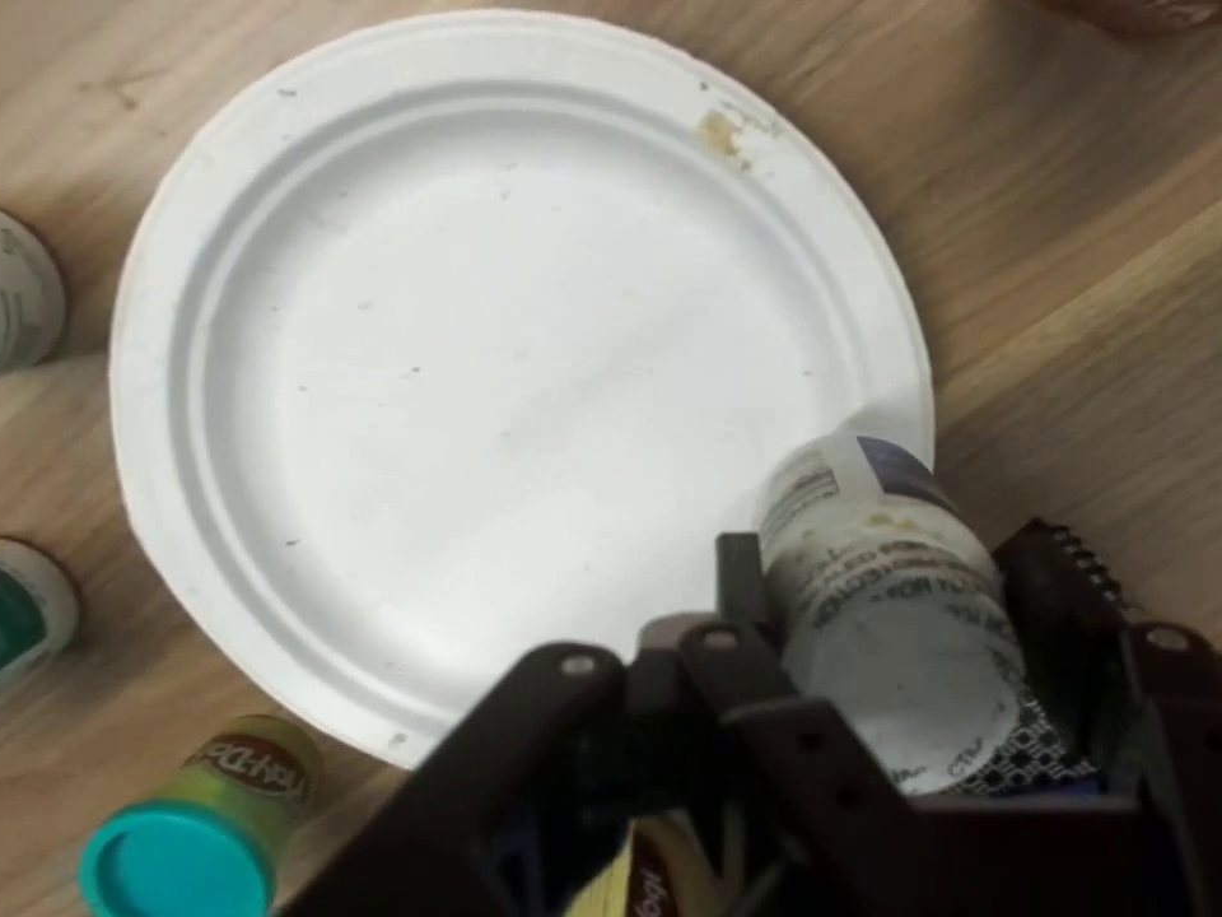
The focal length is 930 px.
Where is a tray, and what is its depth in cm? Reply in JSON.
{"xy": [509, 369], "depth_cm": 25.9}
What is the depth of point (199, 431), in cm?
25.2
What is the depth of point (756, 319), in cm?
25.3
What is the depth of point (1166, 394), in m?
0.26
